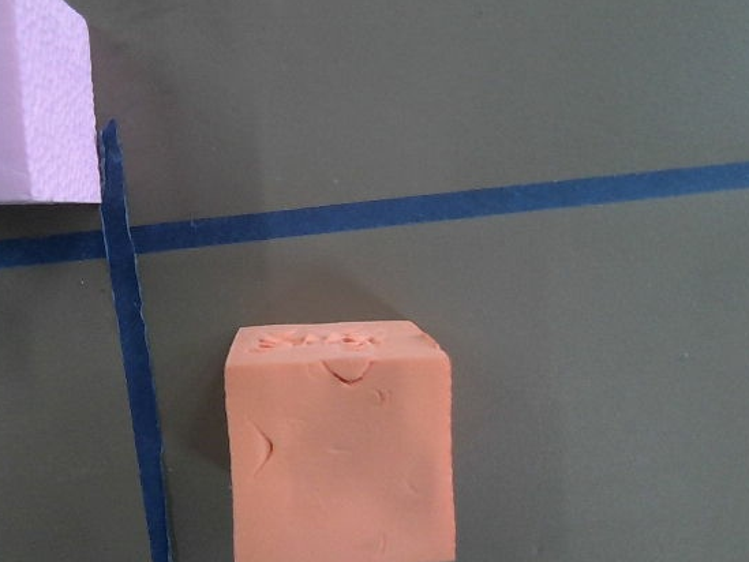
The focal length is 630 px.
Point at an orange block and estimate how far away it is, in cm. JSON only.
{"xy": [340, 407], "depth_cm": 16.9}
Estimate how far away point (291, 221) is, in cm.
22.3
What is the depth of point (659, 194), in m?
0.233
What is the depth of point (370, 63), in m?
0.219
